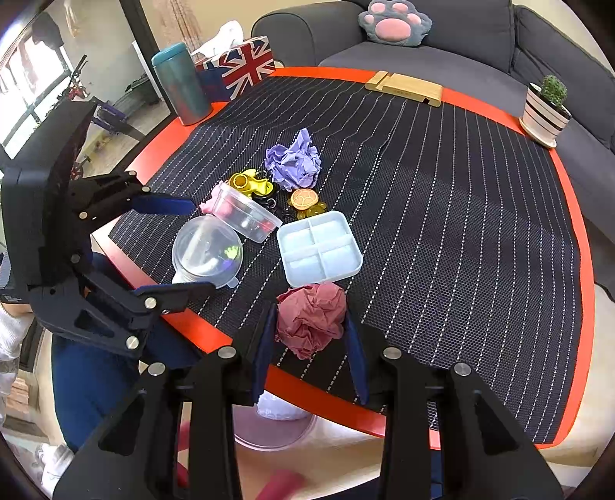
**Find which of point [256, 343] and the point seen at [319, 247] lies farther from the camera.**
The point seen at [319, 247]

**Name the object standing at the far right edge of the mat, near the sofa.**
A small potted cactus.

**How far is the black striped mat seen at [443, 200] from me, looking through this camera?**
7.8 inches

**Need to know the nearer one: the point seen at [161, 142] or the bin seen at [275, 428].**
The point seen at [161, 142]

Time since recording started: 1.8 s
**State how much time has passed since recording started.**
1.8 seconds have passed since recording started.

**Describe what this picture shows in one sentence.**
Black gripper jaws hold a crumpled reddish-pink ball over a dark striped mat scattered with small objects, with a grey sofa behind it.

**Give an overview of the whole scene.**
An indoor room is seen from above a black striped surface with an orange-red border, where small containers, crumpled paper and other items are gathered on the left half. Black gripper parts reach in from the left and bottom, and a grey sofa with a paw-shaped cushion stands in the background.

**whether the crumpled pink paper ball seen at [311, 318] is farther from the viewer than point [426, 319]**
No

